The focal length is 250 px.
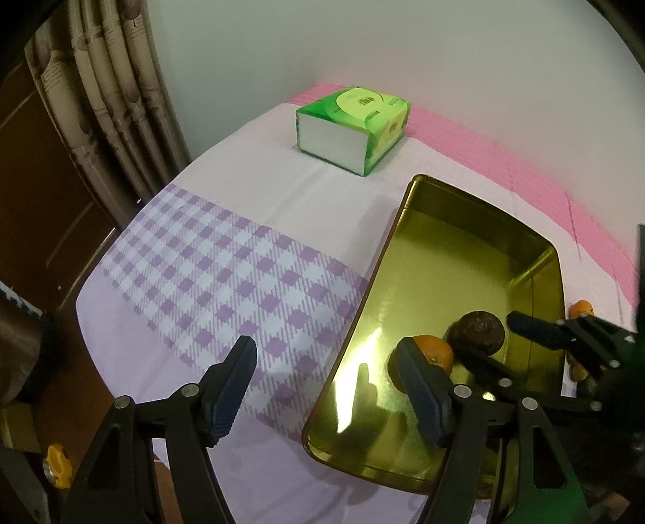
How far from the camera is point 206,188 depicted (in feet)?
0.85

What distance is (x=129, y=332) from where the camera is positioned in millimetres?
171

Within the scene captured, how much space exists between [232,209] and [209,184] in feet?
0.19

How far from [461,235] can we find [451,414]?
0.21 m

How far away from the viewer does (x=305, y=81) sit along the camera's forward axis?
46.1 cm

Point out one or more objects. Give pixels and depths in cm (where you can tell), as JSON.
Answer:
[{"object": "green tissue box", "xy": [353, 124], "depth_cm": 22.8}, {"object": "dark wooden door", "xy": [46, 193]}]

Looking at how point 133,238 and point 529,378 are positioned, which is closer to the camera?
point 529,378

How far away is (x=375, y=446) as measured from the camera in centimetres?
13.6

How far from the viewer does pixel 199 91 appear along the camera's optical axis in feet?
1.97

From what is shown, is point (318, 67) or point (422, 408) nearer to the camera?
point (422, 408)

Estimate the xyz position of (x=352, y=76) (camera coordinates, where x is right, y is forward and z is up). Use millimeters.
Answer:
(59, 406, 377)

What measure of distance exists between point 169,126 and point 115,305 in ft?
2.92

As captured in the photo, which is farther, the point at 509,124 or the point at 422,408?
the point at 509,124

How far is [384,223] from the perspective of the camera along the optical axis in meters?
0.23

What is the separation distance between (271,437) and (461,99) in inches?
21.25

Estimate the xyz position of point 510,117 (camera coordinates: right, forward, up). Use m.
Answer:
(0.332, 0.298, 0.264)

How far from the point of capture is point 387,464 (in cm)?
12.8

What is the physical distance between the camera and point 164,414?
61 millimetres
